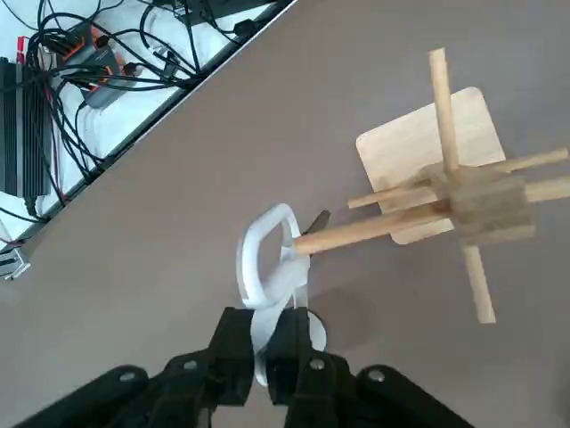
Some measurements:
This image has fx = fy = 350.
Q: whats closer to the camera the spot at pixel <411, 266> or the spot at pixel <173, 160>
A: the spot at pixel <411, 266>
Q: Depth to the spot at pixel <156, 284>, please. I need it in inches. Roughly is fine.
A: 25 in
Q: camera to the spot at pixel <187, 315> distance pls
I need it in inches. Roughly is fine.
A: 25 in
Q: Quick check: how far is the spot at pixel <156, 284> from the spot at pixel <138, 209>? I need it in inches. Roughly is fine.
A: 6 in
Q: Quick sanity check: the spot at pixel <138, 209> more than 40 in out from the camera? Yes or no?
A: no
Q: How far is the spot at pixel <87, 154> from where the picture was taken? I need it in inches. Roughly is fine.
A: 25 in
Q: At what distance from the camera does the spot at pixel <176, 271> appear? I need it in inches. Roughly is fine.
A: 24 in
